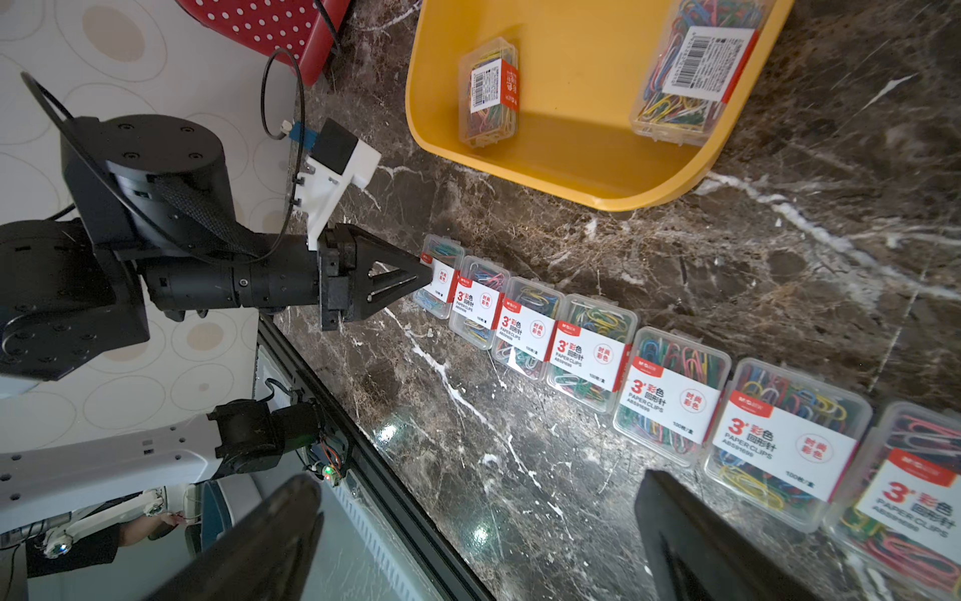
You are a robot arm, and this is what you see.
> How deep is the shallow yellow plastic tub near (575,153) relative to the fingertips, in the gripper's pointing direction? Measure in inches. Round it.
The along-axis distance from the fingertips to the shallow yellow plastic tub works out to 8 inches.
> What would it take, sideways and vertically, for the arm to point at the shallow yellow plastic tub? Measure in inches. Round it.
Depth aside, aligning with the shallow yellow plastic tub needs a move of 3 inches right and 3 inches up.
